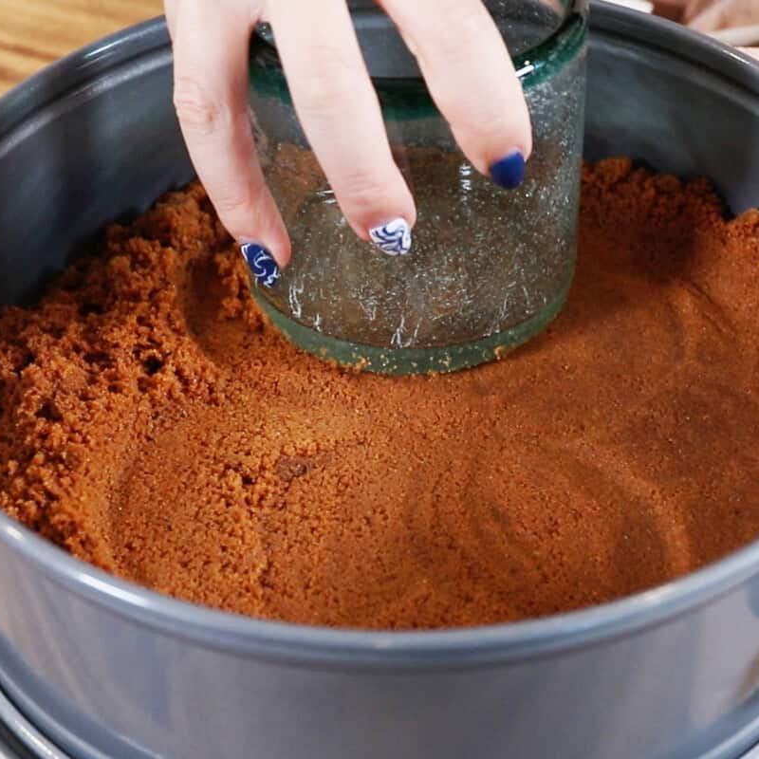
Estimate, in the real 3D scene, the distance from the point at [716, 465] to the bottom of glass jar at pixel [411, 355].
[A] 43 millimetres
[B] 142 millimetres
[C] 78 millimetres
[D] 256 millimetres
[C]
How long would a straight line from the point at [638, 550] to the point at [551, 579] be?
21 millimetres
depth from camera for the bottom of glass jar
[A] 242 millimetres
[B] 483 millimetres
[B]
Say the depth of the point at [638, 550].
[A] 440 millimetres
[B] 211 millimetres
[A]
